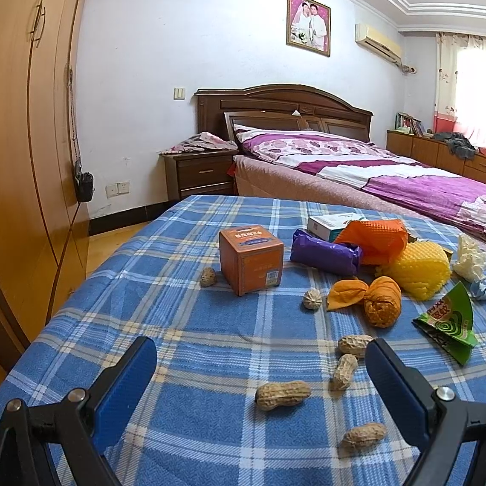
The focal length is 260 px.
the dark nightstand at pixel <191, 172> depth estimate: 62.0 inches.
the purple cover at pixel <340, 259> depth estimate: 9.8 inches.
nearest pick (the orange medicine box at pixel <252, 253>, the white box at pixel <325, 227>): The orange medicine box.
object length the purple cover at pixel <340, 259>: 2.8 inches.
